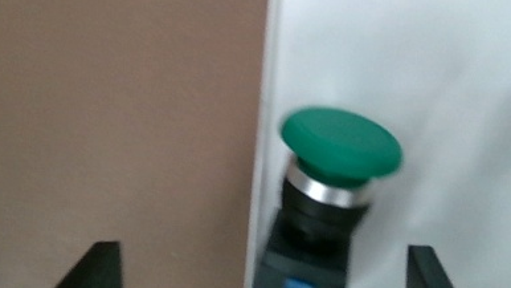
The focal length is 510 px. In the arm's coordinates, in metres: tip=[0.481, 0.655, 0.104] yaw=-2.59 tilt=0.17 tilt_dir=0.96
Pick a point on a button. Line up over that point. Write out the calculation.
Button: pixel (321, 216)
Going straight down, the gripper lands at: (274, 247)
Offset right in the picture ≈ 0.016 m
Offset up in the picture ≈ 0.010 m
Picture right, in the arm's axes = (cos(yaw), sin(yaw)) = (cos(-2.59), sin(-2.59)) = (-0.852, -0.524)
Picture up, in the arm's axes = (-sin(yaw), cos(yaw)) = (0.524, -0.852)
Move = offset right × picture right + offset up × picture up = 0.016 × (-0.852, -0.524) + 0.010 × (0.524, -0.852) = (-0.008, -0.017) m
Target = tip + move = (0.481, 0.655) + (-0.008, -0.017) = (0.473, 0.638) m
Length of the move = √((-0.008)² + (-0.017)²) = 0.019 m
Lined up to begin with (within 0.02 m)? 0.019 < 0.02, so yes
